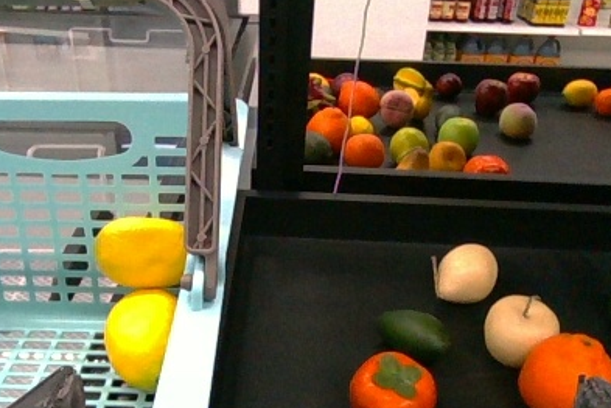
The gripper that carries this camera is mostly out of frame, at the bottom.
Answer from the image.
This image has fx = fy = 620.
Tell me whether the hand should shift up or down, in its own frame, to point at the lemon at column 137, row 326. Down
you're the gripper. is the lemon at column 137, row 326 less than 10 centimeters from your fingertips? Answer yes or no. No
